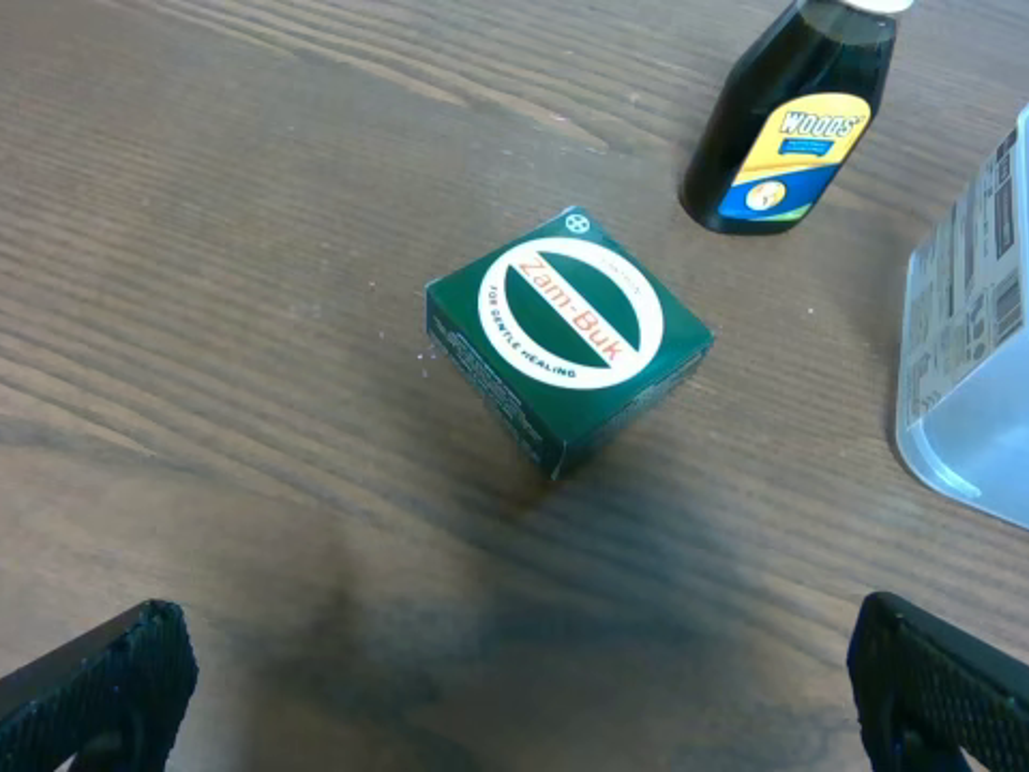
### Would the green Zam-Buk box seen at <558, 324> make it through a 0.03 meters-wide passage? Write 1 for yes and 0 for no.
0

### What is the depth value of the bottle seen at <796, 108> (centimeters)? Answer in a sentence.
The camera sees the bottle seen at <796, 108> at a depth of 22.2 centimeters.

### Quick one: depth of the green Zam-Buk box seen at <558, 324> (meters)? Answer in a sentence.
The camera sees the green Zam-Buk box seen at <558, 324> at a depth of 0.206 meters.

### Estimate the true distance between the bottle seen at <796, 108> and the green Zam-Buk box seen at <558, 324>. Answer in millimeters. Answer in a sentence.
The distance from the bottle seen at <796, 108> to the green Zam-Buk box seen at <558, 324> is 106 millimeters.

